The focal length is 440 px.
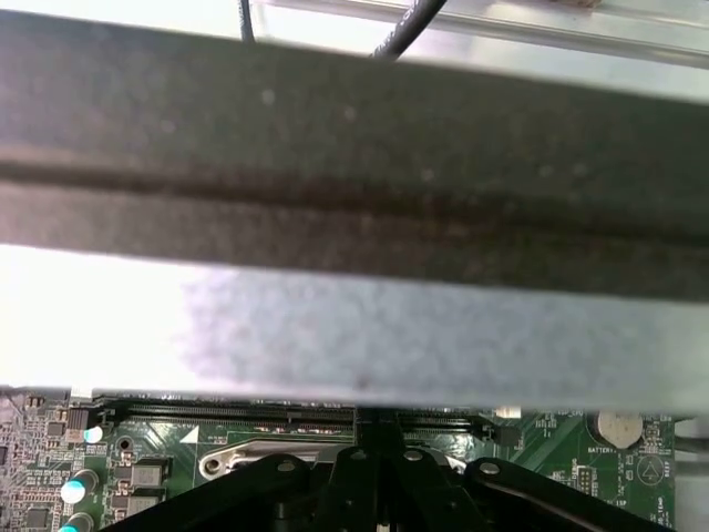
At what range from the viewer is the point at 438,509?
0.259ft

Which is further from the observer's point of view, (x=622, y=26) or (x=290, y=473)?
(x=622, y=26)

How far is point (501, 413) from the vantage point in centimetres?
16.3

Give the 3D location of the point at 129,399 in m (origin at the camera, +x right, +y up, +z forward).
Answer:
(-0.082, -0.046, 0.160)

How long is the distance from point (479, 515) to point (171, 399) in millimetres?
125

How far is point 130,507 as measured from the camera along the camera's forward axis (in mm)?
155

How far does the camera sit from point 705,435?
0.207 meters

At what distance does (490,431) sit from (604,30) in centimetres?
21.5

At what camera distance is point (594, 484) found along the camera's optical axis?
18.2cm

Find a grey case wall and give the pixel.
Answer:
(355, 233)

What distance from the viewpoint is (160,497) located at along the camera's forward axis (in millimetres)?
160

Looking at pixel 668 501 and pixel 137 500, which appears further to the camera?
pixel 668 501

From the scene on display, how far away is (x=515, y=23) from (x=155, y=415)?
9.76 inches

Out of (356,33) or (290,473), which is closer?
(290,473)

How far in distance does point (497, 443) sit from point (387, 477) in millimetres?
80

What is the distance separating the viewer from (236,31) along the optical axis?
206mm

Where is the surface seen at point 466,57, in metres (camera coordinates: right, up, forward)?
(0.057, 0.109, 0.218)

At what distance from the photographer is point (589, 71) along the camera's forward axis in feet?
0.746
